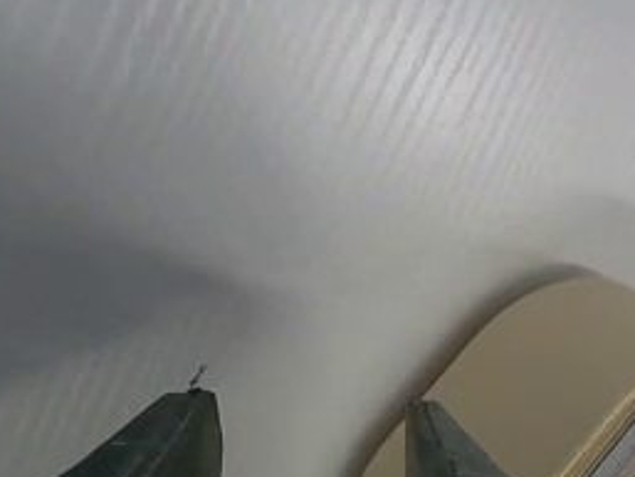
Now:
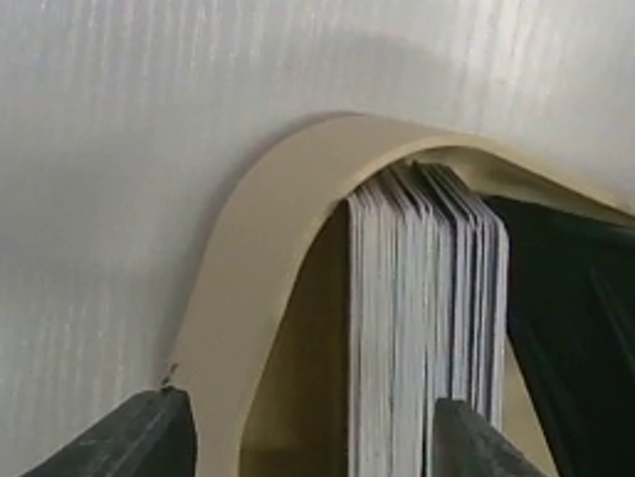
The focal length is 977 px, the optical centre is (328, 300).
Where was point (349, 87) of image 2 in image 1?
[608, 252]
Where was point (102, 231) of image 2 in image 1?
[390, 354]
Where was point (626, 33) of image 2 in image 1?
out of view
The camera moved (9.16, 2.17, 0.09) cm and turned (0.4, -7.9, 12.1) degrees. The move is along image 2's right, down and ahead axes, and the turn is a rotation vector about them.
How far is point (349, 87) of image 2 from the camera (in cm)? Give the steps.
Match in image 1: (608, 252)
Lens distortion: small
With the camera's turn undone = (608, 252) rotated by (-0.4, 7.9, -12.1) degrees = (743, 181)
Parallax in x = 743 − 349 = 394 px
Pixels from centre = 743 − 328 = 415 px
Depth = (focal length × move right − pixels from centre × move ahead) ÷ parallax = (977 × 9.16 − 415 × 0.09) ÷ 394 = (8949.32 − 37.35) ÷ 394 = 8911.97 ÷ 394 = 22.6 cm
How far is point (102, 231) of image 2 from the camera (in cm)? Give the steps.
Match in image 1: (390, 354)
Lens distortion: small
With the camera's turn undone = (390, 354) rotated by (-0.4, 7.9, -12.1) degrees = (537, 333)
Parallax in x = 537 − 102 = 435 px
Pixels from centre = 537 − 328 = 209 px
Depth = (focal length × move right − pixels from centre × move ahead) ÷ parallax = (977 × 9.16 − 209 × 0.09) ÷ 435 = (8949.32 − 18.81) ÷ 435 = 8930.51 ÷ 435 = 20.5 cm
